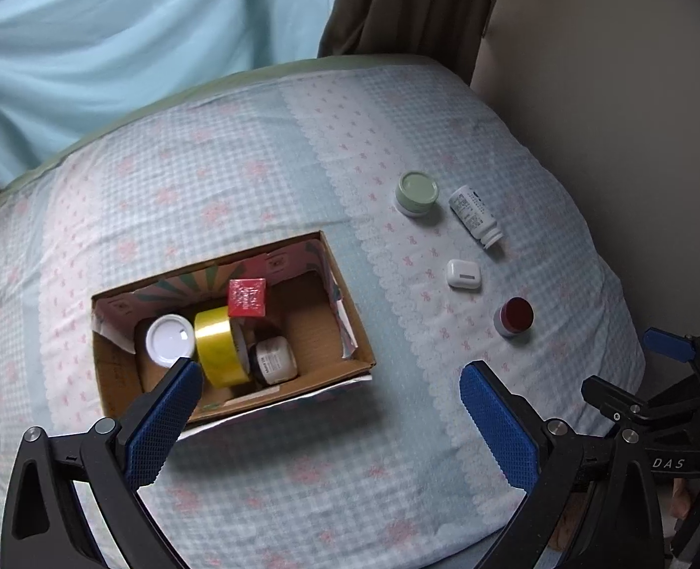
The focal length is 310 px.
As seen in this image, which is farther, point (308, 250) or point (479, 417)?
point (308, 250)

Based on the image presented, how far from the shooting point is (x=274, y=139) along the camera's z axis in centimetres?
51.5

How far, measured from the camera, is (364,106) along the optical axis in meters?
0.57

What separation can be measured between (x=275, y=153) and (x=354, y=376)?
407 millimetres

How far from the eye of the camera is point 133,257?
0.40 meters

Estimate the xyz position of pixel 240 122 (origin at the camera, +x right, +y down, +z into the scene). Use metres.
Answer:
(-0.215, -0.324, 0.524)

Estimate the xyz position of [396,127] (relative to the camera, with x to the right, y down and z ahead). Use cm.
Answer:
(9.7, -31.5, 55.7)

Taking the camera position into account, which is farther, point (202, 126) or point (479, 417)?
point (202, 126)

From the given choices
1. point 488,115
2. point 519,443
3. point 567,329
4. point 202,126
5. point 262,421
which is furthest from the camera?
point 488,115

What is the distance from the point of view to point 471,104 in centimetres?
63.3

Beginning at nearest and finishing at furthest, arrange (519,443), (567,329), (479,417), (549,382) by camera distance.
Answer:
(519,443)
(479,417)
(549,382)
(567,329)

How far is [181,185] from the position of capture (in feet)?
1.51

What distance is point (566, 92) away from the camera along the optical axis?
1.746 ft

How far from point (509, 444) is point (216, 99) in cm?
74.0

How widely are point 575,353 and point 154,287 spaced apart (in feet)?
2.12

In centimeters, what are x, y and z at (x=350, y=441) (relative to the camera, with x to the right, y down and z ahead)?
(0.3, 20.0, 35.5)

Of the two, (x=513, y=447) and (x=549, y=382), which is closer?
(x=513, y=447)

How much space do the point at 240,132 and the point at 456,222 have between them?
0.44m

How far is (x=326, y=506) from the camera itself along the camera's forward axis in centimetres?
31.4

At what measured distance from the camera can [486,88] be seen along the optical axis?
0.78 m

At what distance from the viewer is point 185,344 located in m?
0.33

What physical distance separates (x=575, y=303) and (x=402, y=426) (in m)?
0.39

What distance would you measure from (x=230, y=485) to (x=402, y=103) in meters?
0.77
